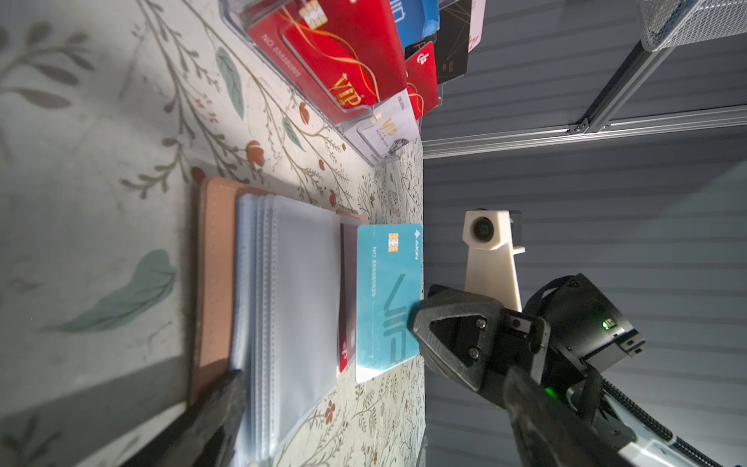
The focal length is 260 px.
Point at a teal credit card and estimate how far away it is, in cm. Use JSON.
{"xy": [388, 291], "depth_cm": 16.1}
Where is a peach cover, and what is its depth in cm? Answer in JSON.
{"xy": [214, 263], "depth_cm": 8.8}
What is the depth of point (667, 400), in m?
0.581
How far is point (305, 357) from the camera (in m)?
0.123
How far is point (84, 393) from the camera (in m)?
0.061
